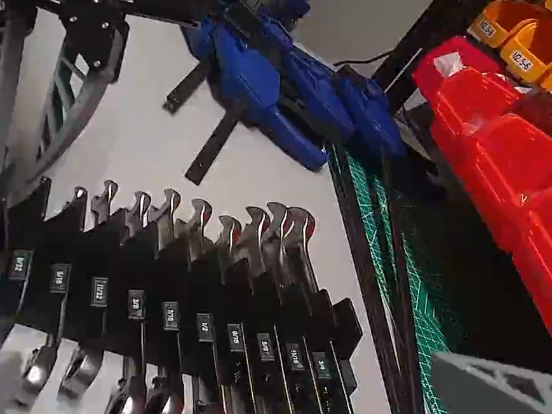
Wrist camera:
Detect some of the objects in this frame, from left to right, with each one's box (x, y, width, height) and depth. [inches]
- red plastic bin: [412, 36, 90, 67]; 25.8 in
- red plastic bin: [431, 67, 91, 112]; 23.1 in

